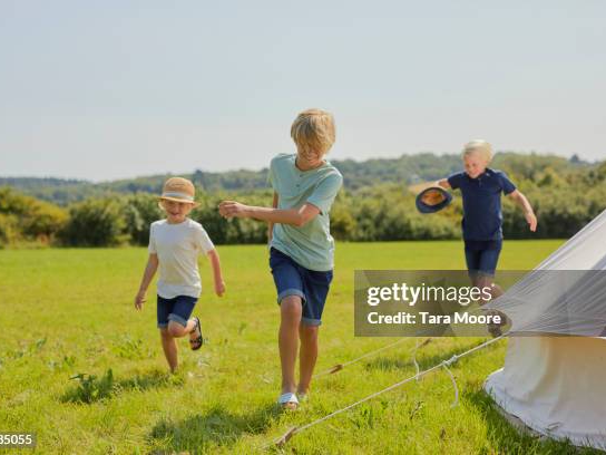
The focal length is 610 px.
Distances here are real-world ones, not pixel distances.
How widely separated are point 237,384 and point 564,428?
8.12ft

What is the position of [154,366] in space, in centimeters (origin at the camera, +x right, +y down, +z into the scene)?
(-135, 126, 555)

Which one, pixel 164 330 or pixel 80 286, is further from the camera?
pixel 80 286

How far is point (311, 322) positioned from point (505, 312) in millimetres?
1298

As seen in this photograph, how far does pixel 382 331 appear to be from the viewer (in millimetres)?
7717

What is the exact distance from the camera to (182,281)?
5.16m

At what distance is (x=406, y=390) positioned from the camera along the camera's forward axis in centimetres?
457

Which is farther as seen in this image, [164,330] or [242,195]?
[242,195]

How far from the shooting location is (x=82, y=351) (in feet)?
21.8

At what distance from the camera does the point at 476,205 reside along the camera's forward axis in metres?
6.39

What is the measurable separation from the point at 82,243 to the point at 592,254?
153ft

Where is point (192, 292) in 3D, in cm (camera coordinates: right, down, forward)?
(-94, 55, 517)

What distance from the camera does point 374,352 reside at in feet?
19.2

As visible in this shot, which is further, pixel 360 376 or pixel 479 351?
pixel 479 351

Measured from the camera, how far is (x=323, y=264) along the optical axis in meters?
4.26

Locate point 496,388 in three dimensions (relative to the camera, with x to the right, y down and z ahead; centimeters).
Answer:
(137, 114, 437)

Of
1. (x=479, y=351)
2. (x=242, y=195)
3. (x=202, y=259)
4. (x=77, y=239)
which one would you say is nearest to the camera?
(x=479, y=351)

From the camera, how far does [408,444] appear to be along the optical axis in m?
3.39

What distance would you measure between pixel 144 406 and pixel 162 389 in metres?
0.47

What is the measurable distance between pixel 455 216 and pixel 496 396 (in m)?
50.3

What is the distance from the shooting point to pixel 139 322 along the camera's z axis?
9094mm

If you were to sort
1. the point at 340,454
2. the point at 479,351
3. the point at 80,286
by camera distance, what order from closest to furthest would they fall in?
the point at 340,454, the point at 479,351, the point at 80,286

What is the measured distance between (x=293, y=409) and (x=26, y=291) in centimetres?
1186
